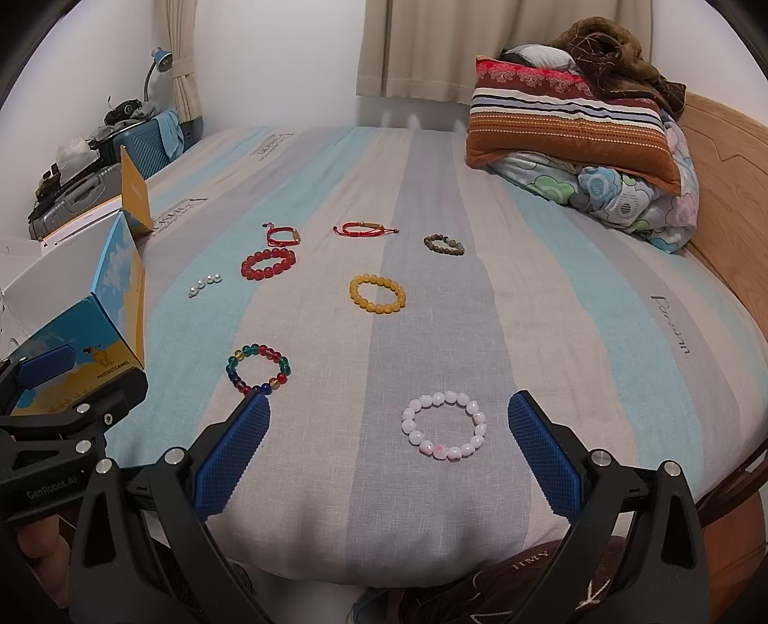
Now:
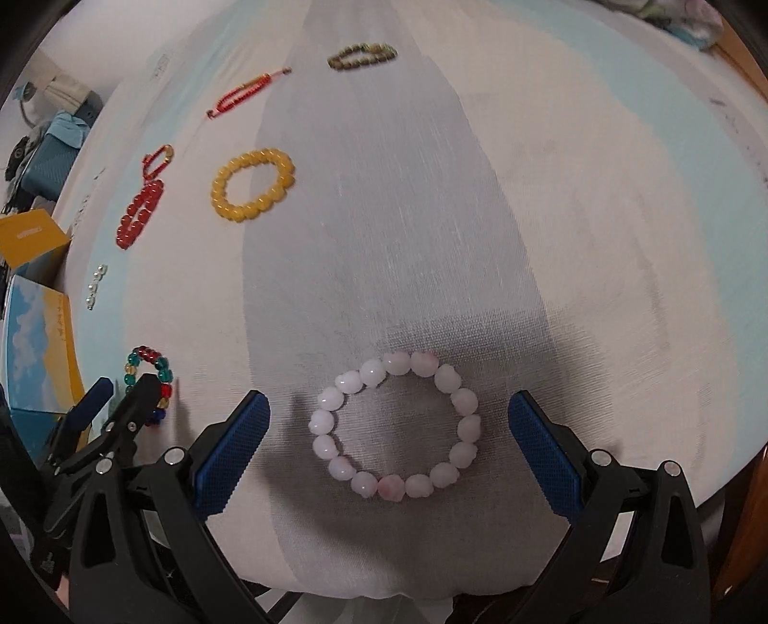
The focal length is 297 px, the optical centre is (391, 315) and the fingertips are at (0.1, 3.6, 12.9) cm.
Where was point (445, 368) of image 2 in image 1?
[473, 402]
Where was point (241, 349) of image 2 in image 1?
[361, 373]
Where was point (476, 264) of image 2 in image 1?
[490, 366]
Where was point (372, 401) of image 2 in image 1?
[434, 412]
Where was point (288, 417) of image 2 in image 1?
[387, 409]
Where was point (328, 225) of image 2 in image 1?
[423, 332]
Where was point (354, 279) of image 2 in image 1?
[434, 359]
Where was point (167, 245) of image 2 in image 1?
[300, 298]
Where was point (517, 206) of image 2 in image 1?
[510, 349]
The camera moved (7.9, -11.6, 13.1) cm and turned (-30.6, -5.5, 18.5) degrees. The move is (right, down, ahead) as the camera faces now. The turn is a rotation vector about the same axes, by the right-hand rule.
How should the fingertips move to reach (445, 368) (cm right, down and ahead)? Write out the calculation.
In image 1: (473, 402)
Lens distortion: small
Corrected for the turn = (473, 402) rotated by (30.6, 5.5, -18.5) degrees = (504, 205)
Parallax in y = 205 − 368 = -163 px
Pixels from centre = 205 − 315 = -110 px
Depth = (focal length × move down − pixels from centre × move ahead) / parallax = (297 × (-11.6) − (-110) × 13.1) / (-163) = (-3445.2 − (-1441)) / (-163) = -2004.2 / (-163) = 12.3 cm
Right of the camera = (x − centre x) × depth / focal length = (445 − 391) × 12.3 / 297 = 2.2 cm
Down from the camera = (y − centre y) × depth / focal length = (368 − 315) × 12.3 / 297 = 2.2 cm
From the fingertips = (right, down, depth) − fingertips = (2.2, 2.2, 12.3) − (0.1, 3.6, 12.9) = (2.1, -1.4, -0.6) cm
Would closing now pinch that exact spot? maybe
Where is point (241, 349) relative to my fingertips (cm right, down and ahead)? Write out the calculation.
In image 1: (361, 373)
Lens distortion: too large to triangulate
Depth ≈ 15.4 cm
Right of the camera ≈ -8.6 cm
Down from the camera ≈ 1.9 cm
From the fingertips = (right, down, depth) − fingertips = (-8.6, 1.9, 15.4) − (0.1, 3.6, 12.9) = (-8.7, -1.7, 2.5) cm
Would closing now pinch that exact spot? no
